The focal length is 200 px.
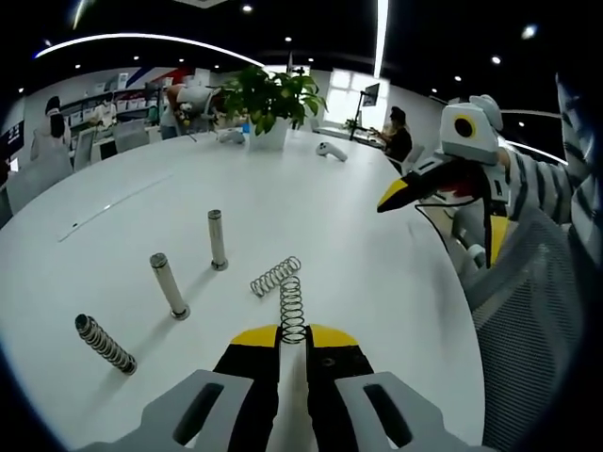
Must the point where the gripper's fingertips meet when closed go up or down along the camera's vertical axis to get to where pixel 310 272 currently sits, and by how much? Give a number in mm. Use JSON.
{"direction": "up", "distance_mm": 21}

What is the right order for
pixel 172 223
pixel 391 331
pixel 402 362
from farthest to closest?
pixel 172 223 → pixel 391 331 → pixel 402 362

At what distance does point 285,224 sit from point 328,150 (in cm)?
54.7

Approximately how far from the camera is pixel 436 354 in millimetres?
122

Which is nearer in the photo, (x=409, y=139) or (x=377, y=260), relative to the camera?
(x=377, y=260)

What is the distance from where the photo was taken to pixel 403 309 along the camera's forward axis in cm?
16.7

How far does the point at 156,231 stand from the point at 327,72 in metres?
6.120

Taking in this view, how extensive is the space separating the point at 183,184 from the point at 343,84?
5783 mm

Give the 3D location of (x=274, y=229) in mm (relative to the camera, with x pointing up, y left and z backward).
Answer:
(7, 28, -250)

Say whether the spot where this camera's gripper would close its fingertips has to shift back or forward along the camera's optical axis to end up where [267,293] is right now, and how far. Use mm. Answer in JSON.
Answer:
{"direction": "forward", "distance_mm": 50}

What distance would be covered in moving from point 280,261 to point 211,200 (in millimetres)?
172

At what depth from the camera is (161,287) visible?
0.107 meters

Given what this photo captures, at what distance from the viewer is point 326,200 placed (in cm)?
35.4

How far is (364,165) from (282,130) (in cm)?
34.3

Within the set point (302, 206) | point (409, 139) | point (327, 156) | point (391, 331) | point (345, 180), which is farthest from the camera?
point (409, 139)

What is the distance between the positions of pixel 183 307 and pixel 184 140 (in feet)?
3.205

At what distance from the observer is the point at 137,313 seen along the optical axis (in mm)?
116

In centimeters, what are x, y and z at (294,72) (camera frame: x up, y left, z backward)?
(170.5, 2.8, -157.4)

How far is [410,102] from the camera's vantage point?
12.500ft

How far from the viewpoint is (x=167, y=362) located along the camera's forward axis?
0.095 meters

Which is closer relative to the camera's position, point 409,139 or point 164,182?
point 164,182

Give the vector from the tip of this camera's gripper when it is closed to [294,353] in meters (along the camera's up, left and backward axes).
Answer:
(-0.025, 0.005, -0.008)

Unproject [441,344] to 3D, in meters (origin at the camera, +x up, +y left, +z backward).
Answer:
(-0.103, -0.136, -0.130)

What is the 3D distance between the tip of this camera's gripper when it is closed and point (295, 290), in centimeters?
5.8

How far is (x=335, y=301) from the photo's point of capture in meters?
0.168

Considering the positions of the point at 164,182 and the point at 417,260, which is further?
the point at 164,182

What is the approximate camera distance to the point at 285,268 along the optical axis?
18.9 cm
